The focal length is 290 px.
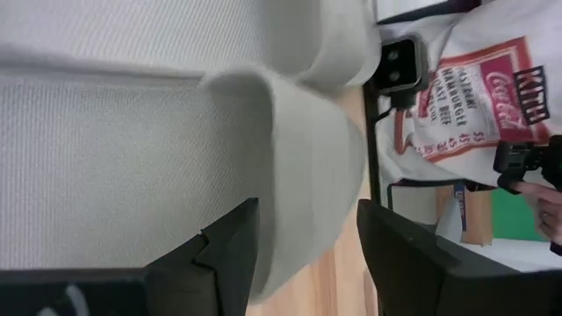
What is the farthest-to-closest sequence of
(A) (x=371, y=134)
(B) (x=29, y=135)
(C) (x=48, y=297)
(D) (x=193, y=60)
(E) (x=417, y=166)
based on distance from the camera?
1. (E) (x=417, y=166)
2. (A) (x=371, y=134)
3. (D) (x=193, y=60)
4. (B) (x=29, y=135)
5. (C) (x=48, y=297)

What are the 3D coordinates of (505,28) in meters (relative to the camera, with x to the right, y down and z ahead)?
(0.369, -0.220, 0.468)

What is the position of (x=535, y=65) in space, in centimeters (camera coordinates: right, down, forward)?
(39.2, -14.9, 43.9)

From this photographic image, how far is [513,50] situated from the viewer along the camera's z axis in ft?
1.509

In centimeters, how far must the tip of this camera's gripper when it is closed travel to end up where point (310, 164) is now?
2.4

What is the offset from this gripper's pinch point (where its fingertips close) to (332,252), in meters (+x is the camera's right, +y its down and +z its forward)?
(0.029, 0.055, 0.119)

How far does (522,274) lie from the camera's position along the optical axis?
0.136ft

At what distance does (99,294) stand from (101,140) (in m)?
0.078

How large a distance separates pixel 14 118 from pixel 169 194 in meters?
0.052

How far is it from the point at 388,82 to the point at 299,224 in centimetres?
18.2

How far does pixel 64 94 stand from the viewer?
91 millimetres

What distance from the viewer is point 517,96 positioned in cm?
45.1

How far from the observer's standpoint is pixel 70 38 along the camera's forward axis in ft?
0.306

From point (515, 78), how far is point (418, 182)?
0.788 ft

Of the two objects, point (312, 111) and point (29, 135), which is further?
point (312, 111)

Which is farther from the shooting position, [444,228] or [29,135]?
[444,228]

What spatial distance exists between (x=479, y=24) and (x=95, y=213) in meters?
0.623

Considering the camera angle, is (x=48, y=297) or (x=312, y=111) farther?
(x=312, y=111)

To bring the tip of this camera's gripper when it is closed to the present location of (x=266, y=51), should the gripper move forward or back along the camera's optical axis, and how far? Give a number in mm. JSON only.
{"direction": "forward", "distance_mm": 43}

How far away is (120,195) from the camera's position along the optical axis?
3.99 inches

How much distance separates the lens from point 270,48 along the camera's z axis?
0.499 feet

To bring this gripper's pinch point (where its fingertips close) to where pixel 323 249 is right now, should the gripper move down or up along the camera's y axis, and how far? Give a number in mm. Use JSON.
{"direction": "down", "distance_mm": 25}

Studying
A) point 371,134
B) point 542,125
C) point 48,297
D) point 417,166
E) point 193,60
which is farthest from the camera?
point 417,166

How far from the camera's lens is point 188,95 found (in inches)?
4.87

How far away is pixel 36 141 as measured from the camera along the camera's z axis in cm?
8.5

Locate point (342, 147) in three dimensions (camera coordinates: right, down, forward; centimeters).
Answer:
(3.2, -0.7, 15.4)
